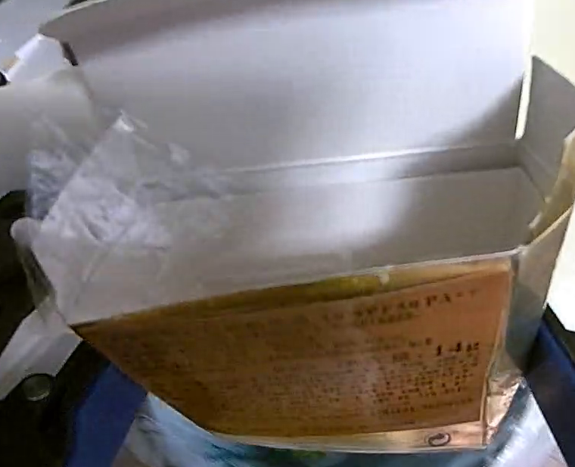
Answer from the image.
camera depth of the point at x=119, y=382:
8.8 cm
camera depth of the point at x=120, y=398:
8.7 cm
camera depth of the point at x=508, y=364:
8.7 cm
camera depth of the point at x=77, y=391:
7.5 cm
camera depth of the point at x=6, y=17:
72.6 cm
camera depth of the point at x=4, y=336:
6.9 cm
